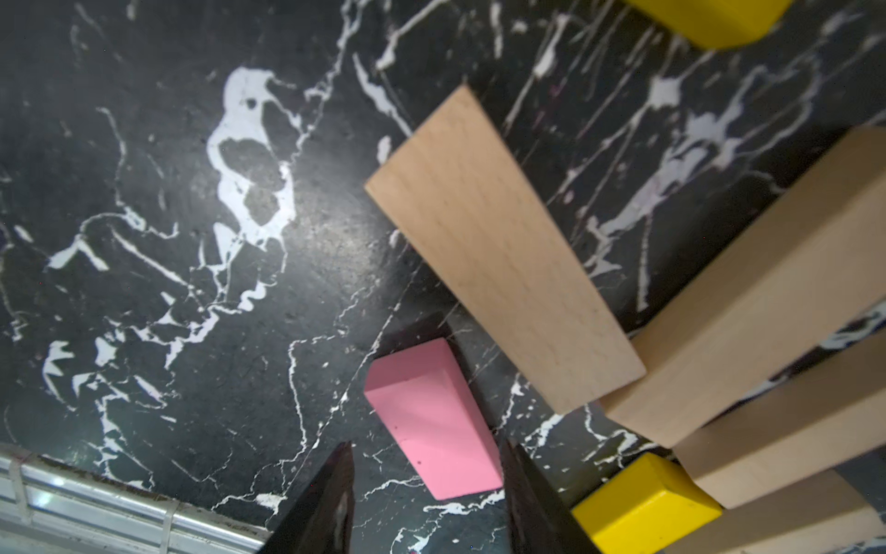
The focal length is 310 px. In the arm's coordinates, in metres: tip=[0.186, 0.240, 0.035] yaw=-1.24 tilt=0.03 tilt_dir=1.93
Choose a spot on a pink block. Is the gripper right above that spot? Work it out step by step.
Pink block: pixel (432, 421)
Spot straight below the gripper: (433, 427)
Error right in the picture ~ 0.000 m
Error up in the picture ~ 0.003 m
Picture right, in the arm's axes = (cos(yaw), sin(yaw)) = (cos(-1.24), sin(-1.24)) = (0.325, -0.946)
Picture up, in the arm's axes = (-sin(yaw), cos(yaw)) = (0.946, 0.325)
Move = error right * picture right + error up * picture up = 0.000 * (0.325, -0.946) + 0.003 * (0.946, 0.325) = (0.003, 0.001) m
New position = tip + move = (0.186, 0.240) + (0.003, 0.001) = (0.189, 0.241) m
Distance to move = sqrt(0.003**2 + 0.001**2) = 0.003 m
Lined up (within 0.02 m)? 0.003 < 0.02, so yes
